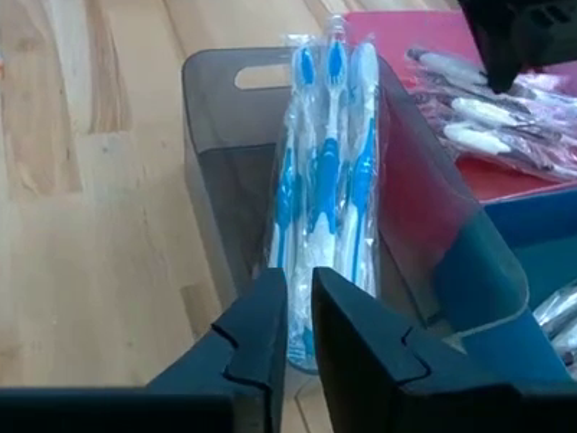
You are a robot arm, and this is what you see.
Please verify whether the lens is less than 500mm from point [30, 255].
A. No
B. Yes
B.
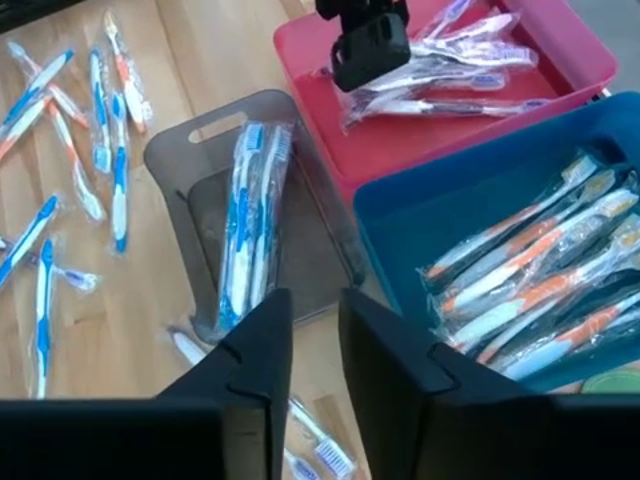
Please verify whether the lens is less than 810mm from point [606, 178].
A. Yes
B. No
A.
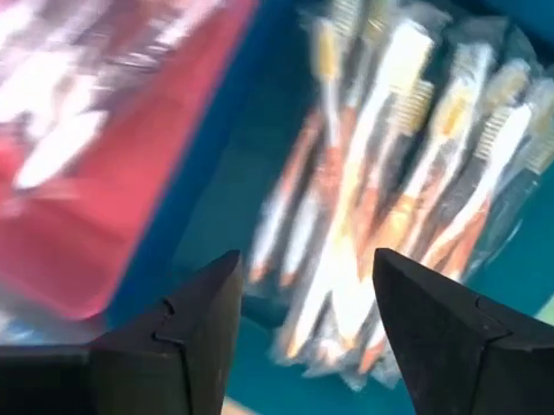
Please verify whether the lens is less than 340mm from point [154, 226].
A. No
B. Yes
B.
